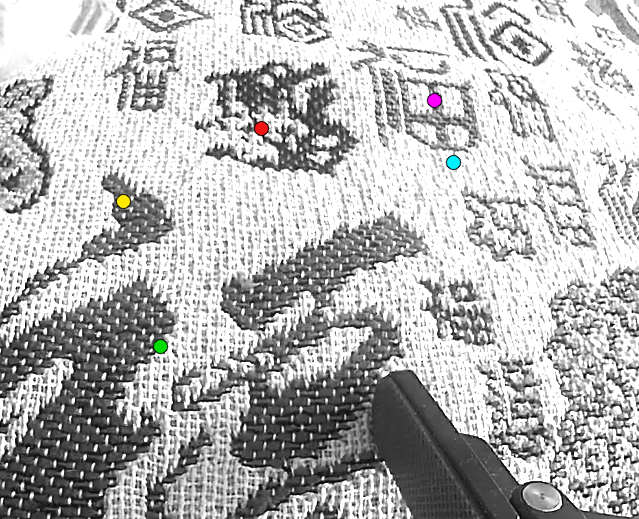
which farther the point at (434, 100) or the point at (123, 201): The point at (434, 100)
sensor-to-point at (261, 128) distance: 16.7 centimeters
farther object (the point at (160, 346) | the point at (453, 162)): The point at (453, 162)
